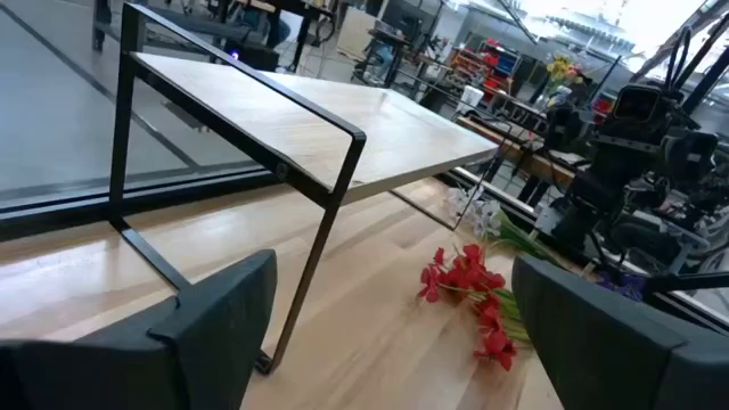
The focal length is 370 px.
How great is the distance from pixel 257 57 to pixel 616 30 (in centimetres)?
332.1

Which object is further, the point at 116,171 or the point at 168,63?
the point at 116,171

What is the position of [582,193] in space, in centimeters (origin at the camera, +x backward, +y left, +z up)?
(-65.4, -38.5, 2.6)

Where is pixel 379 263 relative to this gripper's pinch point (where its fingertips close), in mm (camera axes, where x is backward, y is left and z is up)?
(-299, -4, -43)

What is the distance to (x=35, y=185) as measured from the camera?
1.552 m

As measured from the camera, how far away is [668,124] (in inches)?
19.23

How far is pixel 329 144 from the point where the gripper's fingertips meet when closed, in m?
0.150

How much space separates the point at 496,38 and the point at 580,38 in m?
0.773

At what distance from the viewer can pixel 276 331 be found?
28.2cm

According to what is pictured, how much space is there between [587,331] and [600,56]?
13.971 ft

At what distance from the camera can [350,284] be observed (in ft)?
1.188

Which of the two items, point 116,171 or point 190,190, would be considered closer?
point 116,171

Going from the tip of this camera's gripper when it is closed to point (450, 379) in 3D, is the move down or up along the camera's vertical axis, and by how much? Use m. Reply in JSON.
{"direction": "down", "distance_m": 0.122}

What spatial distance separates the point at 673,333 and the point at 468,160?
0.302m

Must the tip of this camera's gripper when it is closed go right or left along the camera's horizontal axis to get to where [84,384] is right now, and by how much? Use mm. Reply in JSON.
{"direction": "left", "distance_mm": 43}

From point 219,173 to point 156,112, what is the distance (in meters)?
2.511

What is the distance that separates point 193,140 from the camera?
230.6 centimetres

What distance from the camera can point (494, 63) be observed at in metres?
3.699

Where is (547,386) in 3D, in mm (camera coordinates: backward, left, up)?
(-333, -164, -163)

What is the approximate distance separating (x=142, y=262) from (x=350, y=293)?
17.8cm

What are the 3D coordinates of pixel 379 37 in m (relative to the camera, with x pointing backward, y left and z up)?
(-3.957, -0.139, 1.837)

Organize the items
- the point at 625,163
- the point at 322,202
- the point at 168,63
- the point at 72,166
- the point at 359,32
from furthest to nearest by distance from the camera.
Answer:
the point at 359,32 > the point at 72,166 > the point at 625,163 > the point at 168,63 > the point at 322,202

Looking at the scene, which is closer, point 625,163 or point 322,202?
point 322,202

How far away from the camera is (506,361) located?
0.337 m

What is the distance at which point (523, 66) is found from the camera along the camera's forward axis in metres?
3.539

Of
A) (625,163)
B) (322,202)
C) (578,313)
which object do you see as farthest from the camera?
(625,163)

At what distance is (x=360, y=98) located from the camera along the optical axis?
40.4 centimetres
